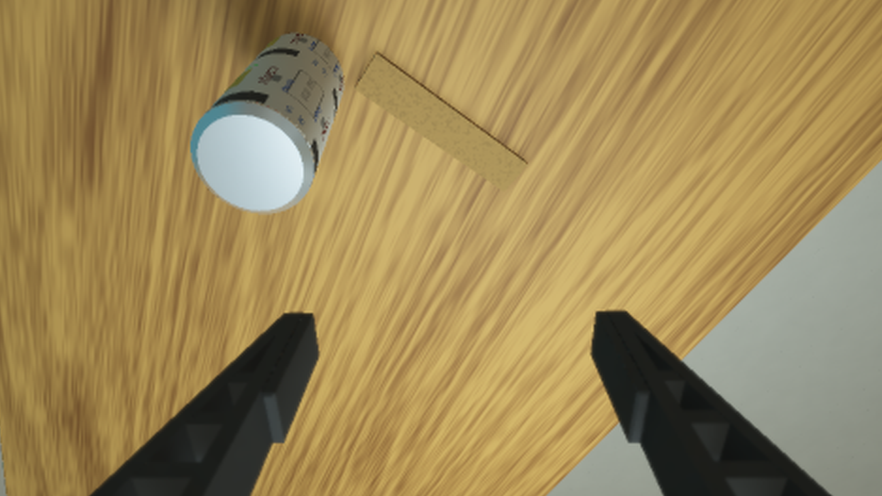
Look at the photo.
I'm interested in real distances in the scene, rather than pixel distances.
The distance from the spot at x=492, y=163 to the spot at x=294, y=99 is 17 cm.
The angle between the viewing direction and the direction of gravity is 34°.
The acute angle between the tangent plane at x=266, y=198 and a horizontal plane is 1°.
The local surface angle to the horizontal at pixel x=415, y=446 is 0°.
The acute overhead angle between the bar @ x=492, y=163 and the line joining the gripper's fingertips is 38°.
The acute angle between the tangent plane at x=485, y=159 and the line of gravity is 90°.
